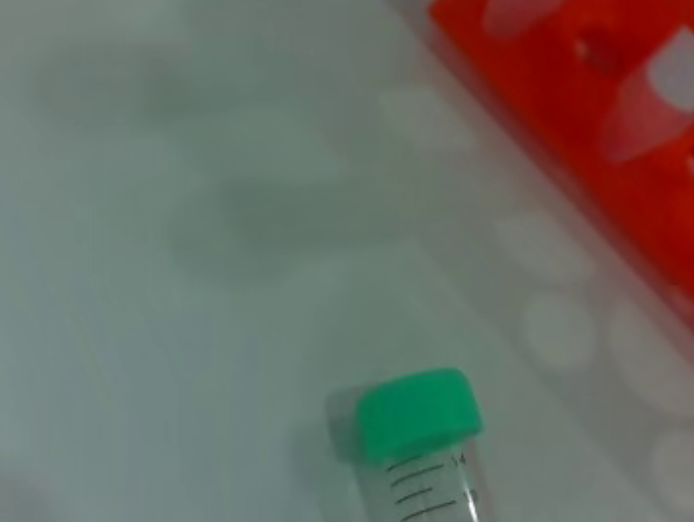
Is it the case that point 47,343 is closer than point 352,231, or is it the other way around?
point 47,343

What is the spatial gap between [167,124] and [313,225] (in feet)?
0.11

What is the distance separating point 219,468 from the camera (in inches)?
8.02

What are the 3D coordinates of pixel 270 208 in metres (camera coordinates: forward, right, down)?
(0.229, -0.015, -0.010)

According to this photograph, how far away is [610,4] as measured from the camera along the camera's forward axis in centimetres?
26.4

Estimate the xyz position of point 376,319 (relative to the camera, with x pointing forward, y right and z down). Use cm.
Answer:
(22.7, 0.6, 1.1)

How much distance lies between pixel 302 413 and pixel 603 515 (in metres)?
0.06

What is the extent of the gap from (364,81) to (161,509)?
3.98 inches

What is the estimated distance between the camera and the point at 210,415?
20.7 centimetres

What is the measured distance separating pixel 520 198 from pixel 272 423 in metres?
0.08

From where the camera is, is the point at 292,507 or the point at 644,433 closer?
the point at 292,507

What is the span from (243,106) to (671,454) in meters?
0.11

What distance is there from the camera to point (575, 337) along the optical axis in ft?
0.79

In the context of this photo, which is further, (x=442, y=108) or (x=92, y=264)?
(x=442, y=108)

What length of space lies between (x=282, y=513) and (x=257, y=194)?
0.202ft

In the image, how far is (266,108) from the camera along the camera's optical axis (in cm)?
23.8

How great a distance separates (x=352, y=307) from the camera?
0.743 ft

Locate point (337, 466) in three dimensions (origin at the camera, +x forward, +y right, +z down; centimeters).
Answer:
(21.2, -0.2, 3.7)

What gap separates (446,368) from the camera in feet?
0.68

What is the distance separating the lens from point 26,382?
198mm

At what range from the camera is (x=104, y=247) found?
0.21 metres
